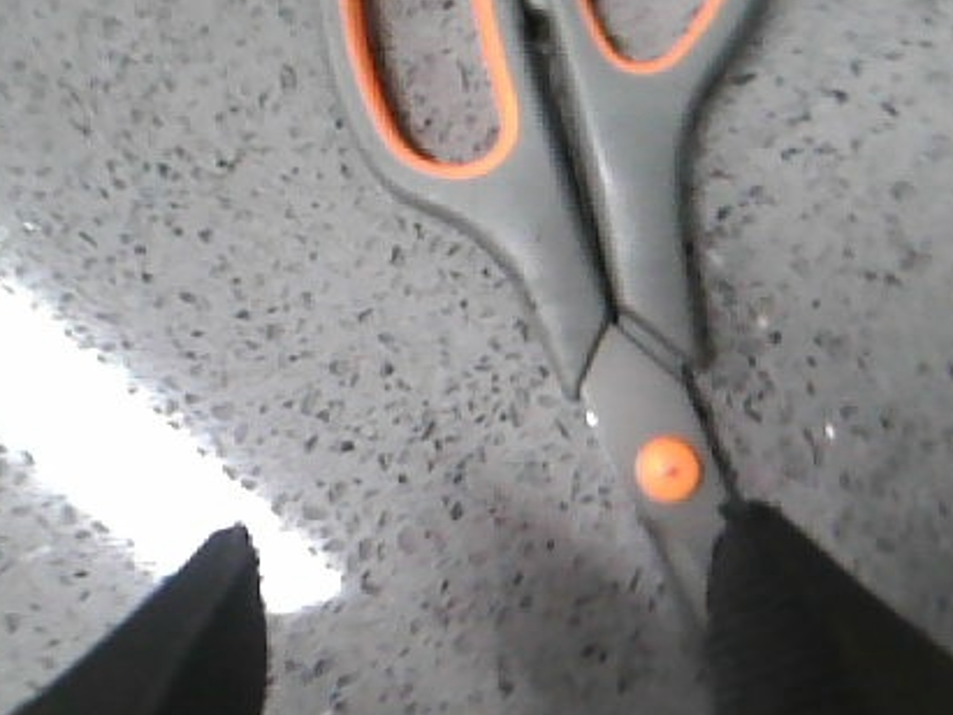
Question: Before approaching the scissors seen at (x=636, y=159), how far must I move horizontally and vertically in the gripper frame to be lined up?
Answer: right 2.3 cm; up 2.7 cm

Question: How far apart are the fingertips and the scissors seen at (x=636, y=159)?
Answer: 8.8 cm

